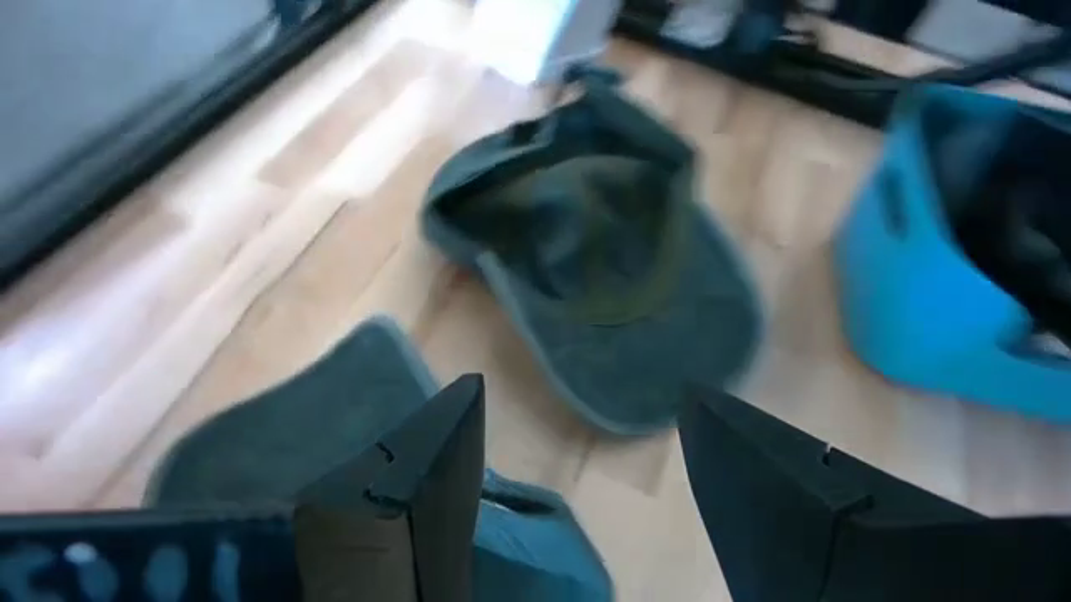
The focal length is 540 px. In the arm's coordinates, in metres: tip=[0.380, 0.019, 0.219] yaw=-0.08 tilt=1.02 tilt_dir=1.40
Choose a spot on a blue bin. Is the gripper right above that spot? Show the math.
Blue bin: pixel (939, 326)
Spot straight below the gripper: below the image
Error right in the image ≈ 0.269 m
Error up in the image ≈ 0.150 m
Image right, in the arm's axes = (cos(yaw), sin(yaw)) = (cos(-0.08), sin(-0.08)) = (0.997, -0.080)
Image up, in the arm's axes = (-sin(yaw), cos(yaw)) = (0.080, 0.997)
Move = error right * image right + error up * image up = 0.269 * (0.997, -0.080) + 0.150 * (0.080, 0.997) = (0.280, 0.128) m
Target = tip + move = (0.380, 0.019) + (0.280, 0.128) = (0.660, 0.147) m
Distance to move = sqrt(0.280^2 + 0.128^2) = 0.308 m
Lined up (within 0.02 m)? 0.308 >= 0.02, so no
